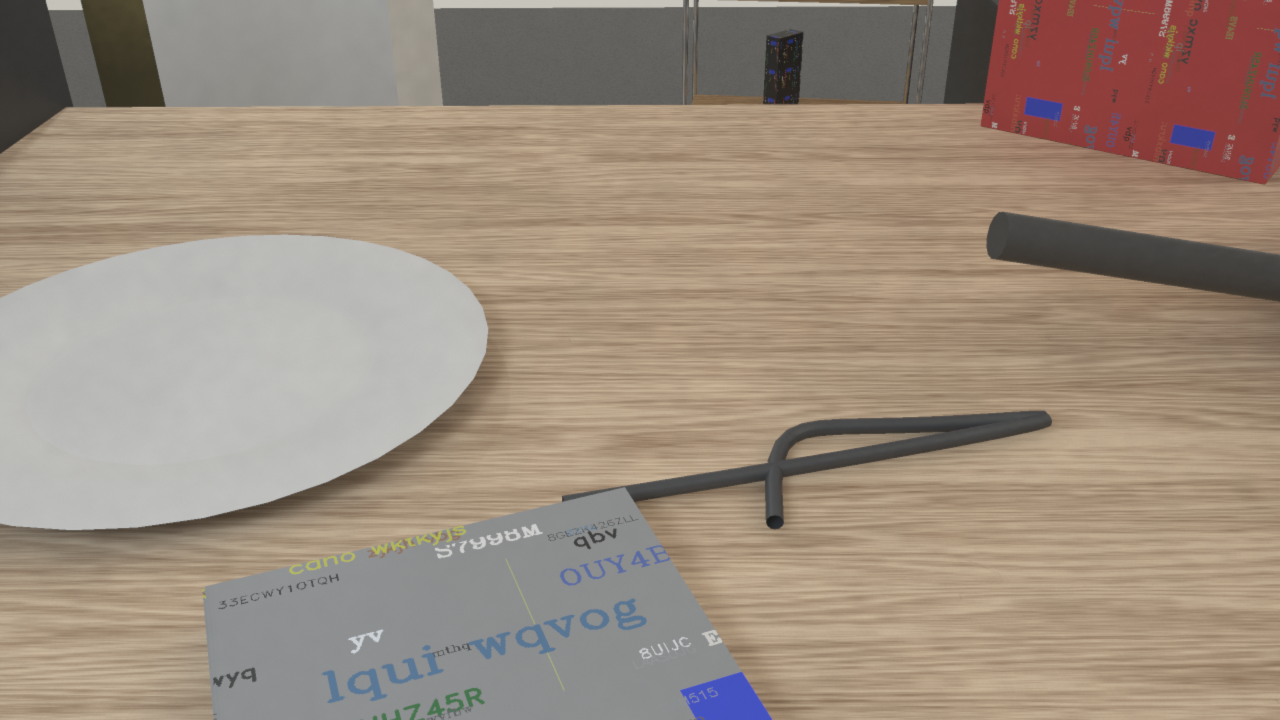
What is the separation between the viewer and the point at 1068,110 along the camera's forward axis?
2.630ft

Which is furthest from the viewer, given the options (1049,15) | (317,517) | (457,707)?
(1049,15)

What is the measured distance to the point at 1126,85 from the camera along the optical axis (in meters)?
0.771

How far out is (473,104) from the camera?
3769 millimetres

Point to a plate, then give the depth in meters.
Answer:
(221, 375), 0.532 meters

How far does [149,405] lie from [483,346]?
15.0 centimetres

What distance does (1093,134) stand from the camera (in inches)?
31.40

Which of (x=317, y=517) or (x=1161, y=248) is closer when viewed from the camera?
(x=317, y=517)

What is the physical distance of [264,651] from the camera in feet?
1.174

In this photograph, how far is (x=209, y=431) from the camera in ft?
1.611

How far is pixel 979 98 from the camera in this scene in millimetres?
2577

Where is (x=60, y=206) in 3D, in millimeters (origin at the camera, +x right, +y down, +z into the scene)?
(-366, -97, 721)

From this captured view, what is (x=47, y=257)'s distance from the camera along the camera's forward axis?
655 millimetres

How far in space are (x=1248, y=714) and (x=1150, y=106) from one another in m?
0.520

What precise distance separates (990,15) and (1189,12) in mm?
1888

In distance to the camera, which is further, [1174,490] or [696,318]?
[696,318]

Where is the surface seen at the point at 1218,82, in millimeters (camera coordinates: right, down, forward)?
(373, -179, 735)

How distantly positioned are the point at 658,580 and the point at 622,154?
0.468 metres
